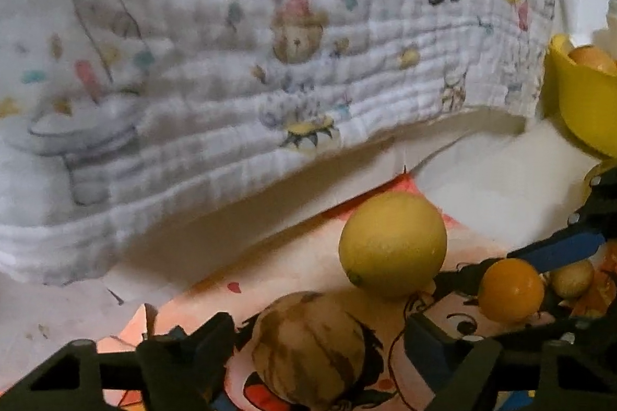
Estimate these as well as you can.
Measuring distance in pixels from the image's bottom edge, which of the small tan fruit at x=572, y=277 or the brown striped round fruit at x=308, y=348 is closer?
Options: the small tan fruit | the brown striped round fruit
the brown striped round fruit

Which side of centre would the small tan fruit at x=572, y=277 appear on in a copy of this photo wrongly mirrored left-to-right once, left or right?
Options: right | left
left

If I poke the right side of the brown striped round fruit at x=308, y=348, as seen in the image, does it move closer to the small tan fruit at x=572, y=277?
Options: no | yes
no

